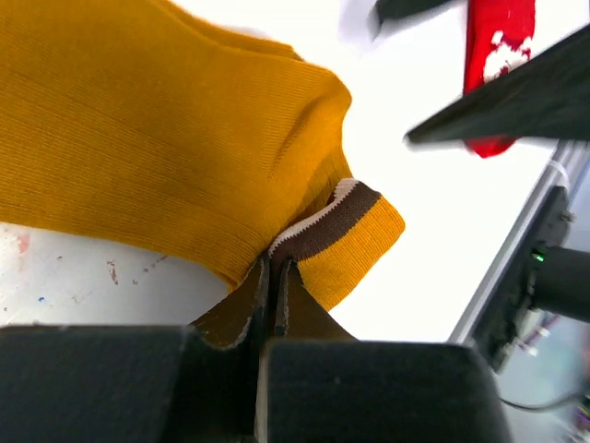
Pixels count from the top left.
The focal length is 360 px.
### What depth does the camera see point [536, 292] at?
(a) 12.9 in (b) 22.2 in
a

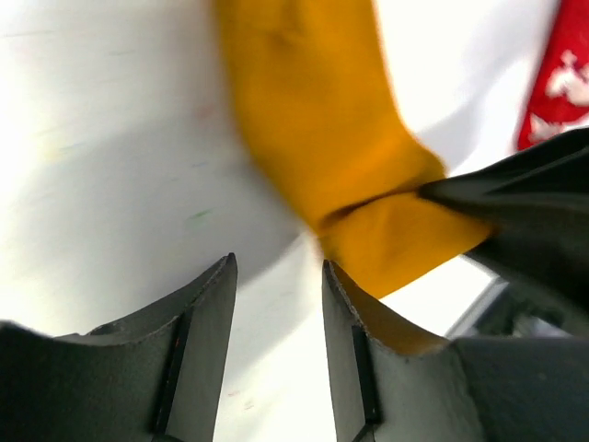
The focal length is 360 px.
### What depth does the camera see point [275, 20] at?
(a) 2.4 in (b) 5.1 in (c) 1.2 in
b

